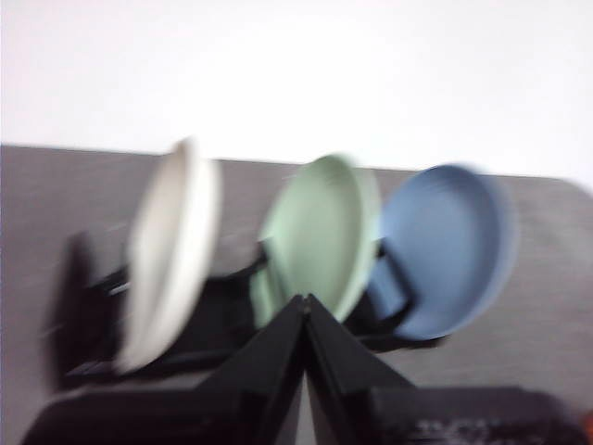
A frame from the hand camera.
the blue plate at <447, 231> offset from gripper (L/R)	right 0.166 metres
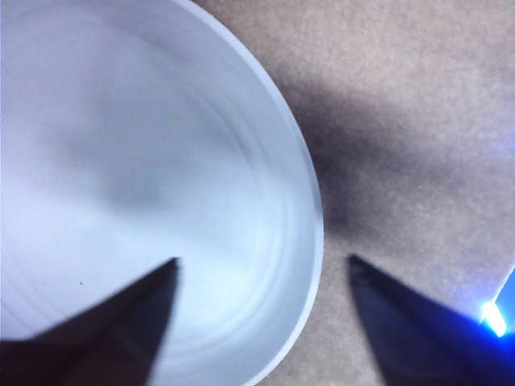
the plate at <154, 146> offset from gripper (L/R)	left 0.051 metres
